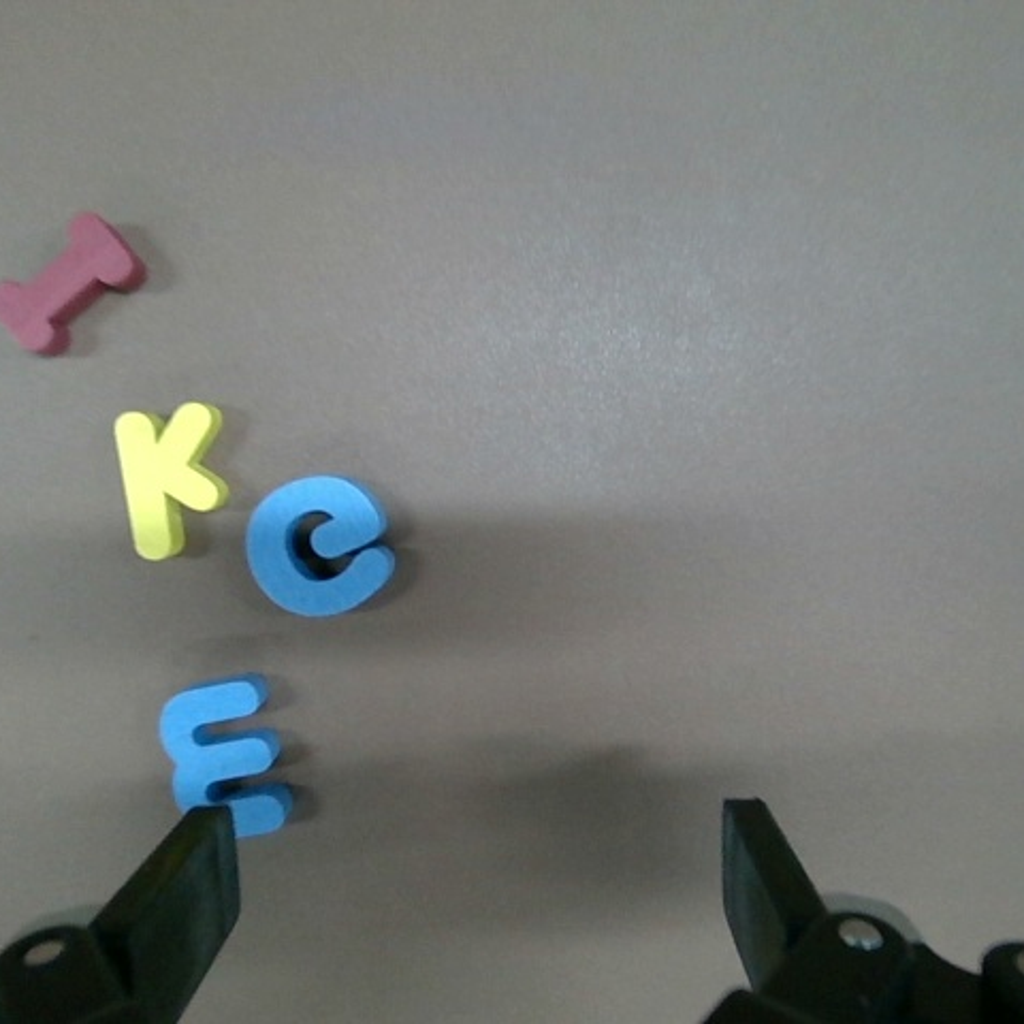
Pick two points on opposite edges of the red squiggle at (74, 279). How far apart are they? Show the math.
True span ≈ 3.3 cm
Edge pixels: (10, 334), (122, 239)
Span in the image = sqrt((122 - 10)^2 + (334 - 239)^2) = 147 px
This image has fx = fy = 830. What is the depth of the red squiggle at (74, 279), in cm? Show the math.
Distance = focal length * true span / span in the image = 830 * 3.3 / 147 = 18.6 cm
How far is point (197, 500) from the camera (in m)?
0.183
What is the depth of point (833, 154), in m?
0.185
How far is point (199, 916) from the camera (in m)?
0.132
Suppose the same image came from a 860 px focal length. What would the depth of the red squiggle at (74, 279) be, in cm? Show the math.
Distance = focal length * true span / span in the image = 860 * 3.3 / 147 = 19.3 cm
